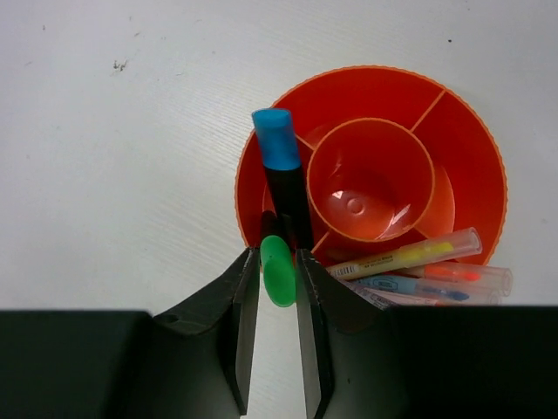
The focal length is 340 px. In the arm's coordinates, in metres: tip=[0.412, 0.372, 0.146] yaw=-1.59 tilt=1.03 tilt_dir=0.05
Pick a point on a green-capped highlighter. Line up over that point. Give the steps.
Green-capped highlighter: pixel (280, 275)
Spot straight below the gripper: (280, 257)
Error right in the picture ≈ 0.000 m
Error up in the picture ≈ -0.008 m
Picture right, in the arm's axes = (cos(yaw), sin(yaw)) = (cos(-1.59), sin(-1.59)) = (-0.019, -1.000)
Picture up, in the arm's axes = (-sin(yaw), cos(yaw)) = (1.000, -0.019)
Move = error right × picture right + error up × picture up = 0.000 × (-0.019, -1.000) + (-0.008) × (1.000, -0.019) = (-0.008, 0.000) m
New position = tip + move = (0.412, 0.372) + (-0.008, 0.000) = (0.404, 0.372) m
Distance to move = √((-0.008)² + 0.000²) = 0.008 m
Already lined up (within 0.02 m)? 0.008 < 0.02, so yes
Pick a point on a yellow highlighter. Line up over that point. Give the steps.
Yellow highlighter: pixel (462, 243)
Spot straight below the gripper: (280, 257)
Error right in the picture ≈ 0.092 m
Error up in the picture ≈ 0.007 m
Picture right, in the arm's axes = (cos(yaw), sin(yaw)) = (cos(-1.59), sin(-1.59)) = (-0.019, -1.000)
Picture up, in the arm's axes = (-sin(yaw), cos(yaw)) = (1.000, -0.019)
Move = error right × picture right + error up × picture up = 0.092 × (-0.019, -1.000) + 0.007 × (1.000, -0.019) = (0.005, -0.092) m
New position = tip + move = (0.412, 0.372) + (0.005, -0.092) = (0.417, 0.280) m
Distance to move = √(0.005² + (-0.092)²) = 0.092 m
Already lined up (within 0.02 m)? 0.092 ≥ 0.02, so no
